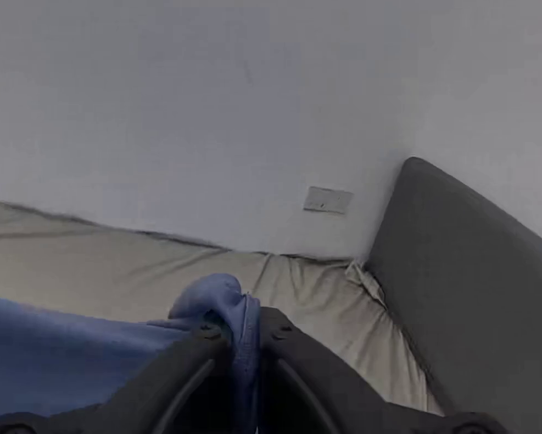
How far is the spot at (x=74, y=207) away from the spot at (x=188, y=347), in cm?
122.8

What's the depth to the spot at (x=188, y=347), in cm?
8.8

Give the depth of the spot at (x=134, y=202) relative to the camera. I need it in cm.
107.8

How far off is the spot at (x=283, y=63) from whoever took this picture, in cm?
89.5

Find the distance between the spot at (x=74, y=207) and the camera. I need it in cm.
106.5

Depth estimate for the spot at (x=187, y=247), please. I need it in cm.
113.9

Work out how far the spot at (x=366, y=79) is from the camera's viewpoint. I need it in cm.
93.6

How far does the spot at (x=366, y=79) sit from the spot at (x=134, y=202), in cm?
92.7

